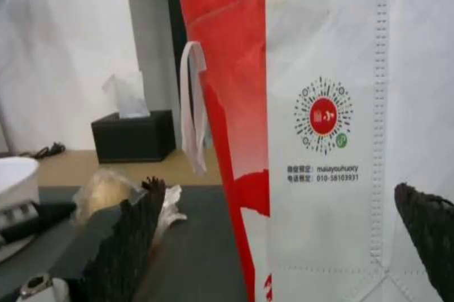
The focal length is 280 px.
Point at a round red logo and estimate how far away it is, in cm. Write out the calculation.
Position in the image: (324, 109)
Edges: (309, 116), (336, 116)
Size in the image = 336 - 309 = 27 px
Actual size ≈ 2.1 cm
Distance from the camera = focal length · actual size / size in the image = 280 · 2.1 / 27 = 21.8 cm
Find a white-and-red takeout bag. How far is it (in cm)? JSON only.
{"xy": [343, 94], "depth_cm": 21.5}
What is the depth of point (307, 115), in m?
0.220
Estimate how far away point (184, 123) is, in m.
0.303
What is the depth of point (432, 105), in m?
0.206
